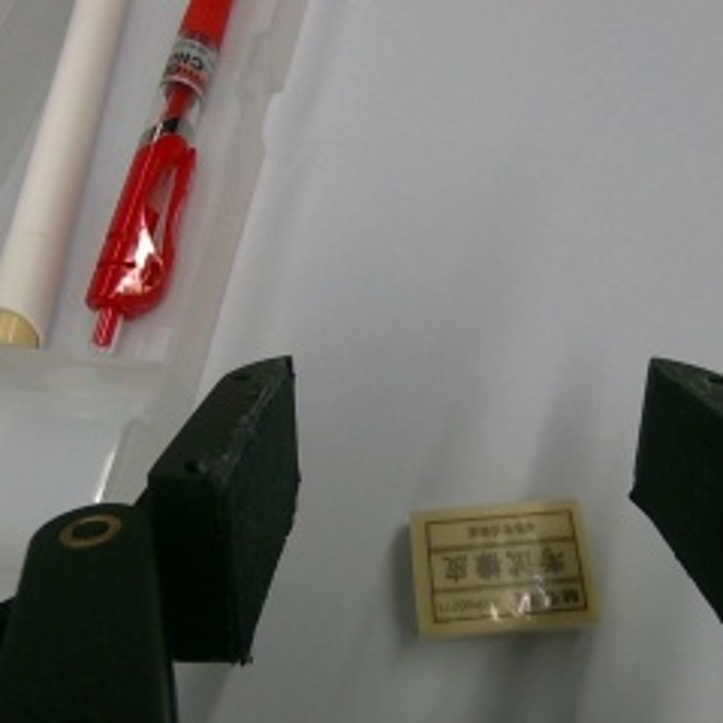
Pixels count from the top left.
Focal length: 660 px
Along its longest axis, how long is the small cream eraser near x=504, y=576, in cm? 3.2cm.
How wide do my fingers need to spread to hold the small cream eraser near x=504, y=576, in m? 0.022m.
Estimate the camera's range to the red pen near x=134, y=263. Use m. 0.152m.
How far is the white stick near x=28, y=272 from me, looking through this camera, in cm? 15.0cm.
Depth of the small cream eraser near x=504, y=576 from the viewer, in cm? 12.0cm.
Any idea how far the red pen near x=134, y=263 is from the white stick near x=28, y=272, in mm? 24mm.
